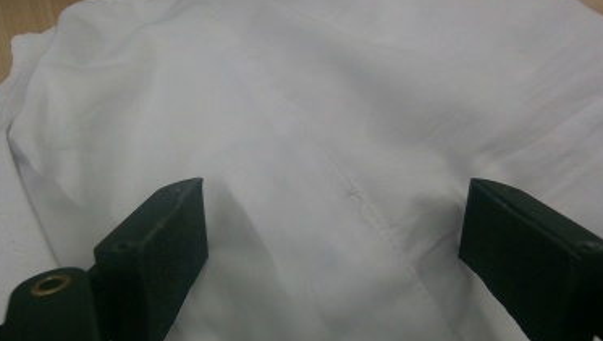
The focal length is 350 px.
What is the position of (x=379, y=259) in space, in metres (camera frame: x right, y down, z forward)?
(0.021, 0.024, 0.093)

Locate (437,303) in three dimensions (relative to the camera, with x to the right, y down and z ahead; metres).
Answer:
(0.035, 0.034, 0.090)

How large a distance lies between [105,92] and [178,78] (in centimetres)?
3.0

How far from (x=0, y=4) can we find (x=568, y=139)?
0.266m

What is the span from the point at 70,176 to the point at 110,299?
0.071 m

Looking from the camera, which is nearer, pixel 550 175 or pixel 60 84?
pixel 550 175

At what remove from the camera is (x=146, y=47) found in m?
0.163

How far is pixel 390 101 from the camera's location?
13.3 centimetres

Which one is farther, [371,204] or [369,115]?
[369,115]

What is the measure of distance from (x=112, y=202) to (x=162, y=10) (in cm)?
11.7

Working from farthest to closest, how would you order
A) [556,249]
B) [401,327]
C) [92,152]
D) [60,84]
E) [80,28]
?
[80,28] → [60,84] → [92,152] → [401,327] → [556,249]

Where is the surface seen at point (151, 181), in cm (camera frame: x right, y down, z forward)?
(-4.8, 0.4, 11.3)

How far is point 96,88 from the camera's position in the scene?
14.7 cm

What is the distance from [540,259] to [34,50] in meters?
0.211

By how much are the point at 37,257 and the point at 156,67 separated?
9.0 centimetres

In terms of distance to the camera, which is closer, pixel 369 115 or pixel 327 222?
pixel 327 222

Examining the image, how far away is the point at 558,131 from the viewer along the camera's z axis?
0.383 feet

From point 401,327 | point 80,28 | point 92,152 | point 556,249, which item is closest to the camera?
point 556,249

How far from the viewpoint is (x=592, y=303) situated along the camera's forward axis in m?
0.062

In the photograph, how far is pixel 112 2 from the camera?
18.2 centimetres

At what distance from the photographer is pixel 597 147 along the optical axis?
11.1cm

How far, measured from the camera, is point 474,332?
87 millimetres

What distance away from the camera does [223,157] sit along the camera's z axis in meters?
0.116
